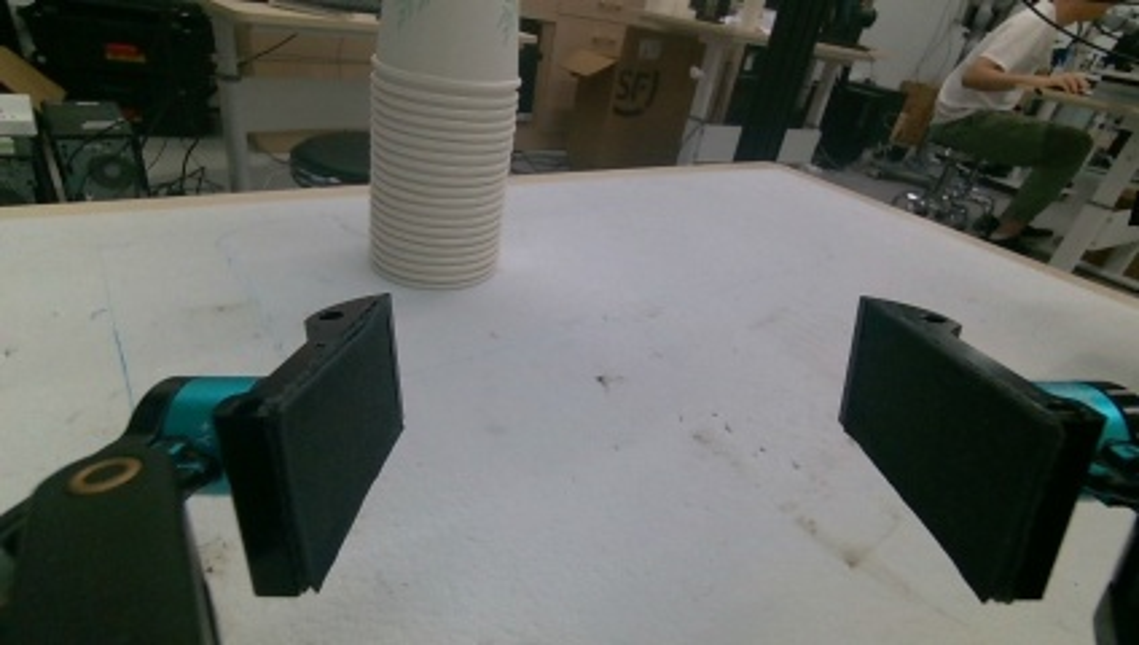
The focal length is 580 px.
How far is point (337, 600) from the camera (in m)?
0.154
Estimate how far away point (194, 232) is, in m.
0.319
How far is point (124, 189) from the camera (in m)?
1.324
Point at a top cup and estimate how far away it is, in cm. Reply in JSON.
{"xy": [449, 38], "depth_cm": 25.2}
